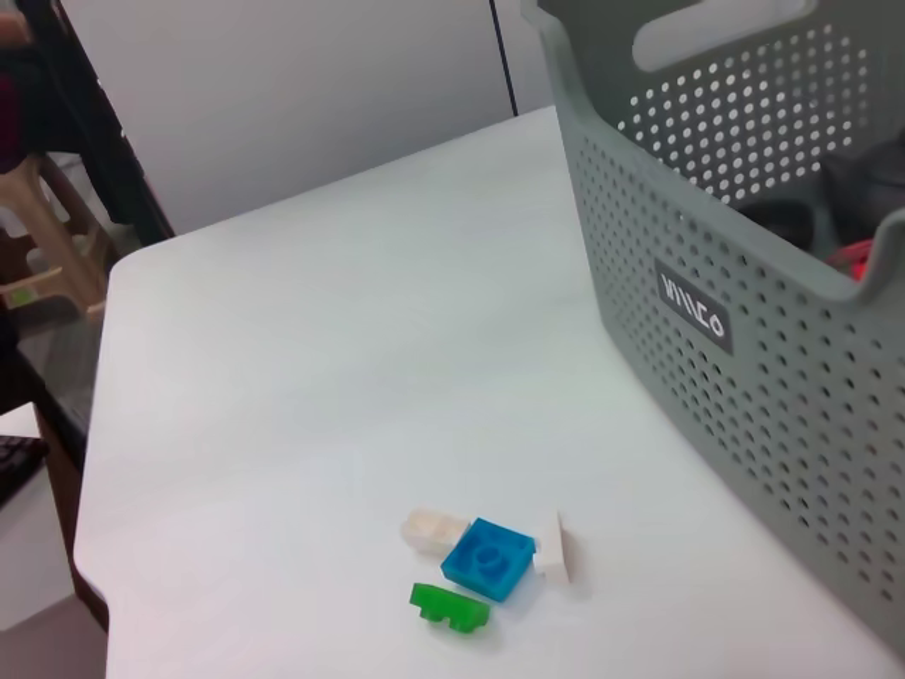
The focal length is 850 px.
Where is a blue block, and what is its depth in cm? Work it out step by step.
Location: (488, 562)
Endpoints: (472, 591), (504, 527)
Size in pixels = sqrt((504 - 472)**2 + (591 - 527)**2) = 72 px
True size ~ 3.3 cm
Distance from the camera = focal length * true size / size in pixels = 850 * 3.3 / 72 = 39.0 cm
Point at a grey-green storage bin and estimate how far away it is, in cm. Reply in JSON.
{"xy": [771, 357], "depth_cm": 29.4}
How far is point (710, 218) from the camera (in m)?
0.288
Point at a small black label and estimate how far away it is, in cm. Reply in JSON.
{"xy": [680, 296], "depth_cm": 34.7}
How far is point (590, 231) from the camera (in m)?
0.444
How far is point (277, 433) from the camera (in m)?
0.508
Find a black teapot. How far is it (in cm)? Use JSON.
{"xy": [866, 187], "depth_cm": 48.2}
